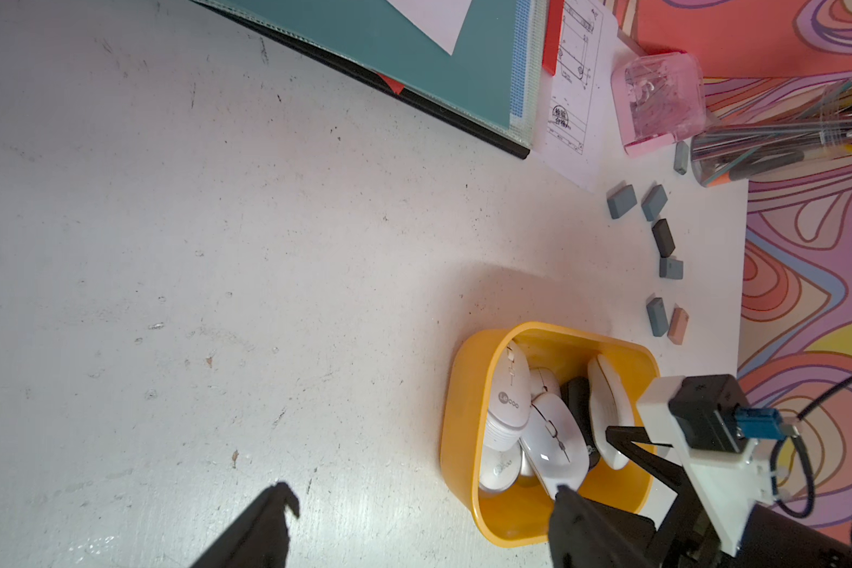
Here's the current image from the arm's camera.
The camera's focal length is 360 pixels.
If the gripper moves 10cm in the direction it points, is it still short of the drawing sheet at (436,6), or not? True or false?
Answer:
True
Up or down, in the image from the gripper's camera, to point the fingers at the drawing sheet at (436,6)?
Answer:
up
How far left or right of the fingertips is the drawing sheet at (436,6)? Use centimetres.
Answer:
right 1.4
